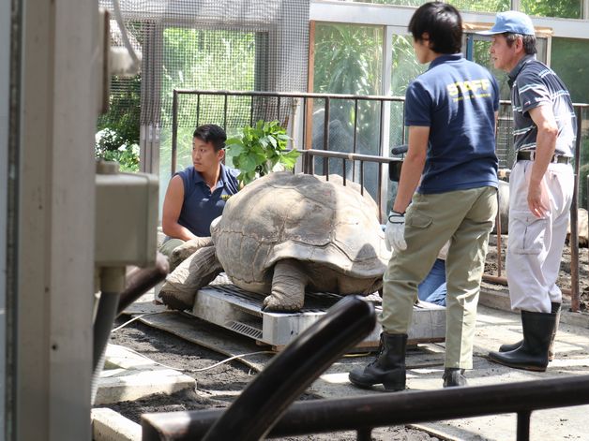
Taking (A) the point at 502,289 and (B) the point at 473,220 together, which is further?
(A) the point at 502,289

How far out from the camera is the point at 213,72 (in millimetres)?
10589

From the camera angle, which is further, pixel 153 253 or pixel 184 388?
pixel 184 388

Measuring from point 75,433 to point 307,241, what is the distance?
182 inches

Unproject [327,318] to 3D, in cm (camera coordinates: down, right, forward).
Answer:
(10, 3, 102)

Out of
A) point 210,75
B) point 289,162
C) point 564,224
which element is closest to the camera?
point 564,224

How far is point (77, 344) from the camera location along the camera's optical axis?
1096 mm

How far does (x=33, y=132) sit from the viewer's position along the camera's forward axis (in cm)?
105

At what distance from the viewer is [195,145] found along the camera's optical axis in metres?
6.79

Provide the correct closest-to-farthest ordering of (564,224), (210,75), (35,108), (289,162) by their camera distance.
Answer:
(35,108), (564,224), (289,162), (210,75)

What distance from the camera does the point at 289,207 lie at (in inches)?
231

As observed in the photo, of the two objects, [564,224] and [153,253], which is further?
[564,224]

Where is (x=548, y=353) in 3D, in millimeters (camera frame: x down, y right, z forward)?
(739, 1407, 5602)

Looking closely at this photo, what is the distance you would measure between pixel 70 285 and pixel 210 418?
0.34m

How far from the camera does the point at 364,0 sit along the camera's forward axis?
38.2 feet

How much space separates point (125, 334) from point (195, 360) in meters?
0.82

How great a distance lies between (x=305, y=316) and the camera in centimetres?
561

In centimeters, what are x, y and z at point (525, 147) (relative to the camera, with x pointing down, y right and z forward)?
(-40, 126, 550)

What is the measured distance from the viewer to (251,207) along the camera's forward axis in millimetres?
5960

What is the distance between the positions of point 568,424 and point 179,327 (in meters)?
2.80

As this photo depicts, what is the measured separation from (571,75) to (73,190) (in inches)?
498

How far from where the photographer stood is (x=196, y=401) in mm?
4607

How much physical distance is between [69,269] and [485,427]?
3.61m
